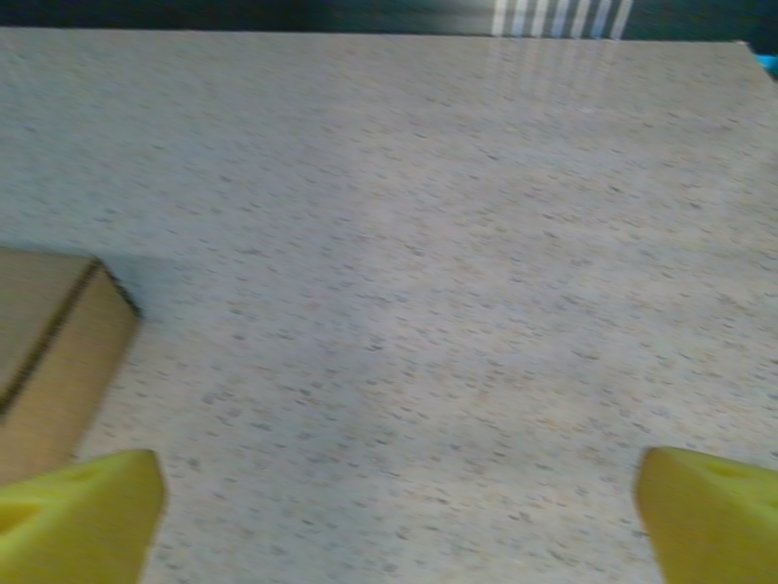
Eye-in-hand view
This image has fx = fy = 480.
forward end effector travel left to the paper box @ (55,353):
0.101 meters
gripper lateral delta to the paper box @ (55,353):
left by 0.145 meters
